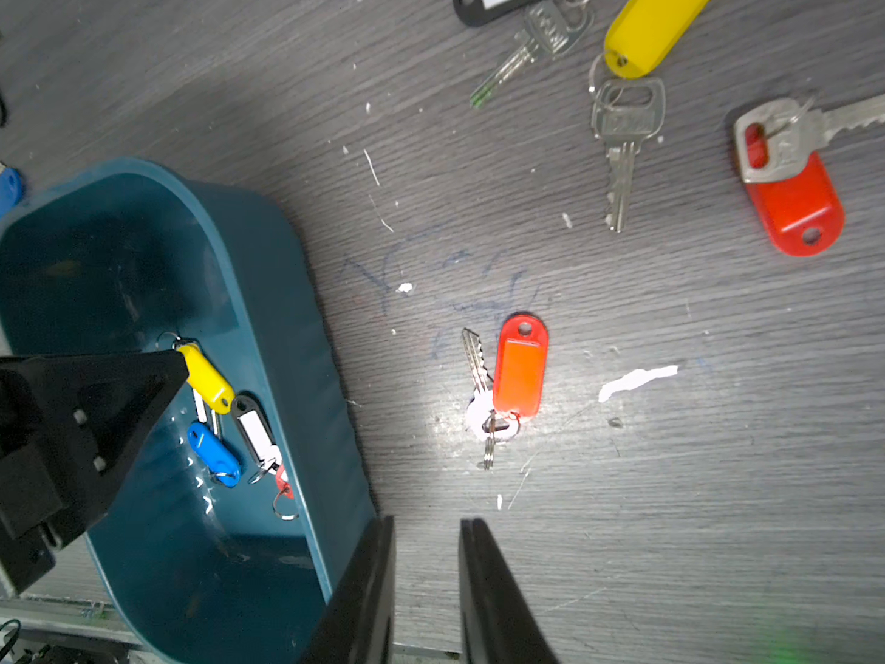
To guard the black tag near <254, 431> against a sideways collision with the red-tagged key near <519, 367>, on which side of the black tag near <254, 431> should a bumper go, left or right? right
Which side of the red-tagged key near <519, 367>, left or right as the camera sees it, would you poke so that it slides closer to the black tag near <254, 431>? right
